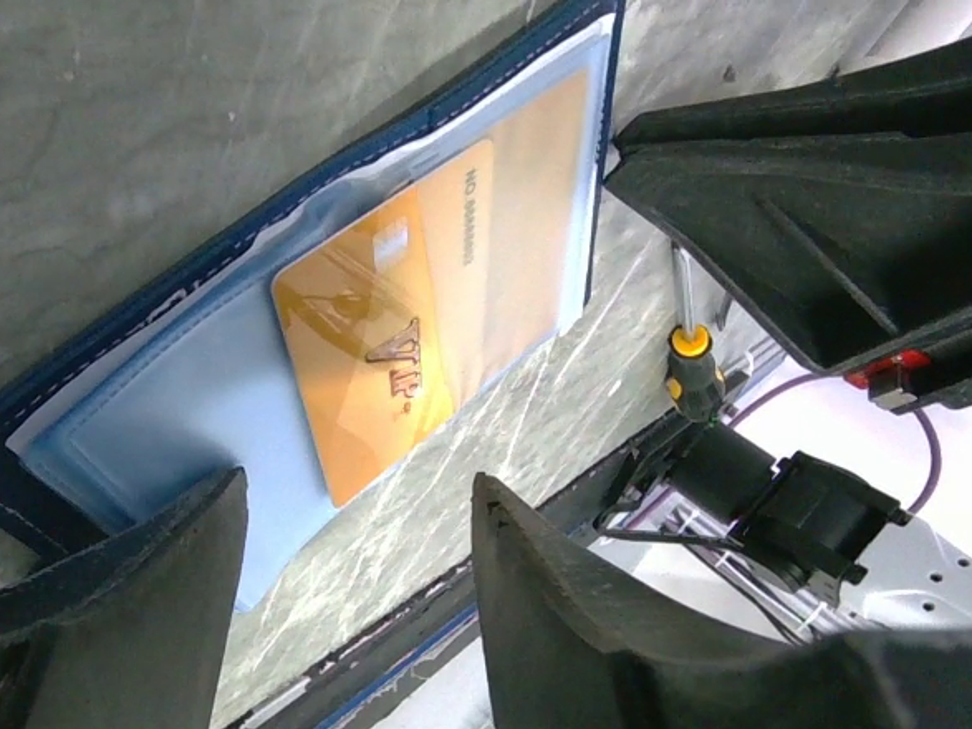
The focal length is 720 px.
Need to move the gripper toward the card holder @ column 161, row 405 — which way sideways should it go?
left
Imagine sliding the card holder @ column 161, row 405 to where the tan credit card @ column 355, row 302 is: how far left/right, up/down and forward/back does it go, by the camera's axes?
right 3.4 centimeters, then up 2.1 centimeters, then forward 1.9 centimeters
